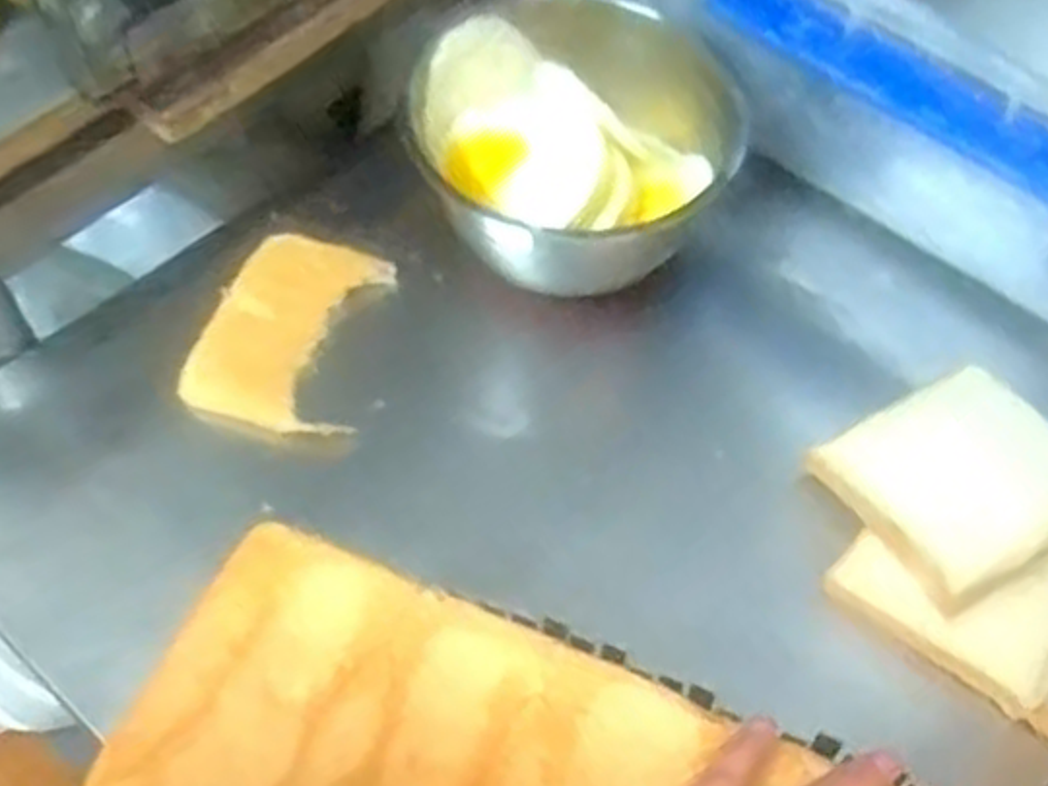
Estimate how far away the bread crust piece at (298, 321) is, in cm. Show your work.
Endpoints: (321, 240), (261, 437)
True span ≈ 10.7 cm
Apparent span = √((321 - 261)² + (437 - 240)²) = 206 px
Focal length ≈ 1250 px
Distance = focal length × true span / apparent span = 1250 × 10.7 / 206 = 64.9 cm
